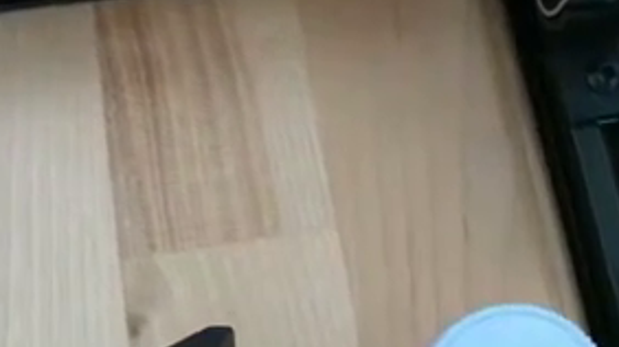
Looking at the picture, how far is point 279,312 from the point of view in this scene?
149 millimetres

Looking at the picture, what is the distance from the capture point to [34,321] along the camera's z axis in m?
0.149

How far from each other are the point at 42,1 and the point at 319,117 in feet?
0.226

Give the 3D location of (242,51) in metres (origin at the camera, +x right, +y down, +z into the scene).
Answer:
(-0.015, -0.028, 0.171)

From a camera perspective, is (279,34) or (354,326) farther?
(279,34)

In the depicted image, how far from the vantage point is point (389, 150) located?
0.162m

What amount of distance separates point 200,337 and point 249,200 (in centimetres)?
5.8

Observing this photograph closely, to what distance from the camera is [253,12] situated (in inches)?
6.86

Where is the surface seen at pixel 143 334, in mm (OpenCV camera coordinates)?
(-34, 33, 148)

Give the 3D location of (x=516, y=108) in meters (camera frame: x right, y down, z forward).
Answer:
(0.049, -0.015, 0.166)

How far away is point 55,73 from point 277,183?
0.056m

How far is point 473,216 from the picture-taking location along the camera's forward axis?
0.157m

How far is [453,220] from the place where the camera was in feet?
0.512

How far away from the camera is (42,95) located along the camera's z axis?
0.547ft

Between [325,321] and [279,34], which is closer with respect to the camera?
[325,321]

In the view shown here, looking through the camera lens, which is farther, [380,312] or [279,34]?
[279,34]

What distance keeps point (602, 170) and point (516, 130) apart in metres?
0.022

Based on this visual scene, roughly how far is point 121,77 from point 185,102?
0.051 ft

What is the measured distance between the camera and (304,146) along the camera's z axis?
16.2cm

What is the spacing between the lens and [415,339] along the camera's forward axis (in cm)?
14.7

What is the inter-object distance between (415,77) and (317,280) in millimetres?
54
